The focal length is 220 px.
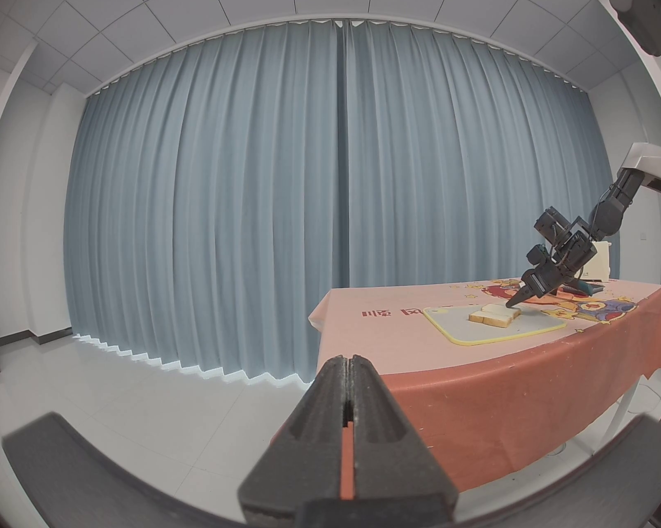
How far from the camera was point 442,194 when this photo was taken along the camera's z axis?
1.22 metres

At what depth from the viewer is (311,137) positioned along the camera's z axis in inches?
48.76

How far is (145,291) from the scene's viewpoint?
1.36 m

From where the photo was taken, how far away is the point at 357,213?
1.25 m

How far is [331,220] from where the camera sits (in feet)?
4.08

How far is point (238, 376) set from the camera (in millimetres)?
1411

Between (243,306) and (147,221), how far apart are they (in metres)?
1.00

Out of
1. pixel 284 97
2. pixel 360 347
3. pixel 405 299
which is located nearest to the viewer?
pixel 360 347

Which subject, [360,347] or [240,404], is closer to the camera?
[360,347]

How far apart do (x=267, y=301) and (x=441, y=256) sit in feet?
3.77

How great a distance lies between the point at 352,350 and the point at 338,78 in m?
1.72

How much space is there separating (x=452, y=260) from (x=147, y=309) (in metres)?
2.27

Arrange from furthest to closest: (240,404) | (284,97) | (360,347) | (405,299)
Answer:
(284,97)
(240,404)
(405,299)
(360,347)

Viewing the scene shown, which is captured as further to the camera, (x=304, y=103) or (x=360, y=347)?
(x=304, y=103)

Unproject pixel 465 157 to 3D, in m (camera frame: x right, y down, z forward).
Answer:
(0.928, -0.723, 1.198)

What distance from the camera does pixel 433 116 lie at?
3.888 ft

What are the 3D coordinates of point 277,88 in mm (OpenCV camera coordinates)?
(-390, -1233, 1207)

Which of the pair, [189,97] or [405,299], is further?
[189,97]

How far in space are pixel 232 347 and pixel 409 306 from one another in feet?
4.46

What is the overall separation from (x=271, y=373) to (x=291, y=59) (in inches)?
92.73

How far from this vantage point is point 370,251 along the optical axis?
1.29 meters

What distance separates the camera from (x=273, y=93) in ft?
4.01

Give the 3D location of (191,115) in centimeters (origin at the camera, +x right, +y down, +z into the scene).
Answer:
(-109.8, -112.8, 126.2)
